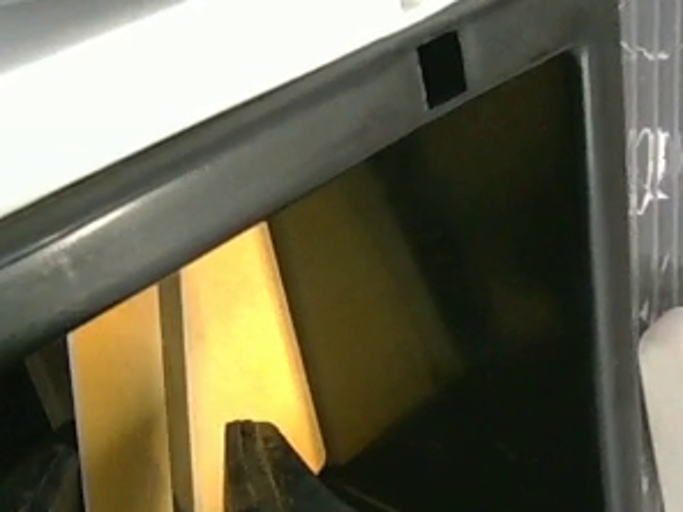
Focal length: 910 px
camera-to-yellow-orange card located at <123, 508> distance:
14.3 cm.
the yellow-orange card located at <123, 508> distance from the spot at pixel <391, 340>:
5.7 cm.
the spot at pixel <391, 340> camera range:
16.9 cm.
viewer distance to the spot at pixel <278, 252>:
18.1 cm.
camera depth of the spot at pixel <651, 439>:
31.7 cm.
